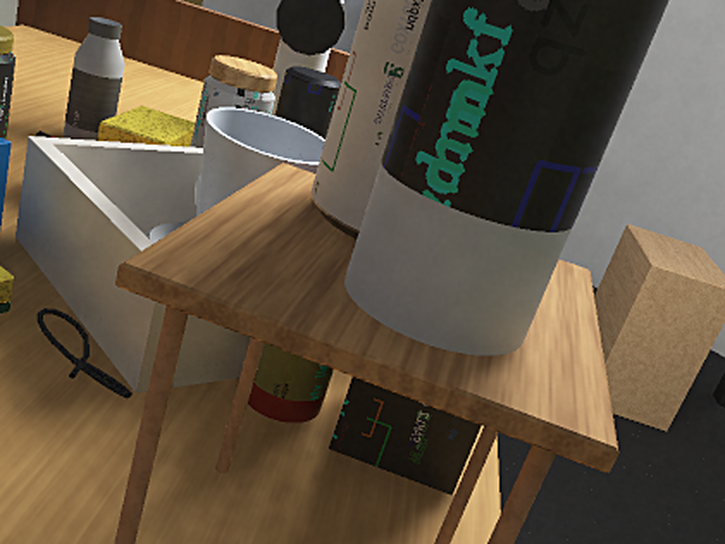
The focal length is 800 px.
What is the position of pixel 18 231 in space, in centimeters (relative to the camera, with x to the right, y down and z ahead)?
(-24.3, -2.9, 56.1)

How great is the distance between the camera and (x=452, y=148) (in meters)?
0.213

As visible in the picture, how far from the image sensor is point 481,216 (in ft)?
0.707

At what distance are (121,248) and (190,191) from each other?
19.2cm

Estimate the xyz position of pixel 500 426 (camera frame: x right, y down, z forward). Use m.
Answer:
(0.036, 0.040, 0.212)

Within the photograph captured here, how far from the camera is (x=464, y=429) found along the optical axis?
0.423m

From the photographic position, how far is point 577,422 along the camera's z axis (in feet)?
0.702

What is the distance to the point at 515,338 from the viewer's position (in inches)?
9.44

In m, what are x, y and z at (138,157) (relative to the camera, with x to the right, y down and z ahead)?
(-0.164, -0.084, 0.585)

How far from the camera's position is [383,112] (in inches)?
10.80

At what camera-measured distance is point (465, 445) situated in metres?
0.425

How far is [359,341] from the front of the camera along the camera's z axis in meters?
0.219

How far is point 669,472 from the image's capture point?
2512 millimetres
